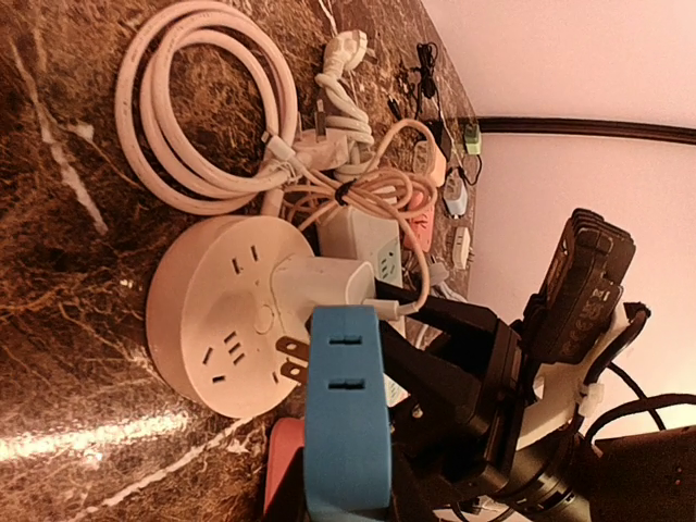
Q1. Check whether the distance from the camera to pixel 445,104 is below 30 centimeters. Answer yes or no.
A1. No.

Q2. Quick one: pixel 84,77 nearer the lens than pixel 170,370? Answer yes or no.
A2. Yes.

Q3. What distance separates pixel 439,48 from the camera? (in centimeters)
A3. Around 49.0 centimeters.

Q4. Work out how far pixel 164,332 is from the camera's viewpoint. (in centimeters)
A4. Around 14.0 centimeters.

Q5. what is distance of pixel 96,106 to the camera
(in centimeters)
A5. Around 11.7 centimeters.

